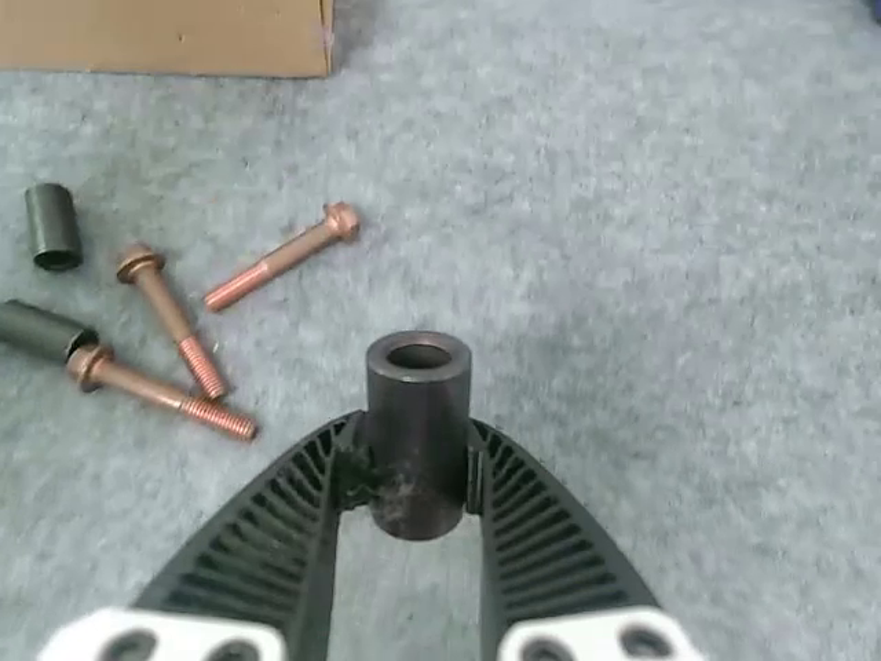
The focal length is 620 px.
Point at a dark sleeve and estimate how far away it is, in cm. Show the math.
Location: (416, 393)
Edges: (412, 540), (419, 331)
Size in the image = sqrt((419 - 412)^2 + (540 - 331)^2) = 209 px
Real size ≈ 4.2 cm
Depth = focal length * real size / size in the image = 620 * 4.2 / 209 = 12.5 cm
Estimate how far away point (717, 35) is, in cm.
37.8
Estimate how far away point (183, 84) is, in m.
0.315
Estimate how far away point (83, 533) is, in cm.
23.2
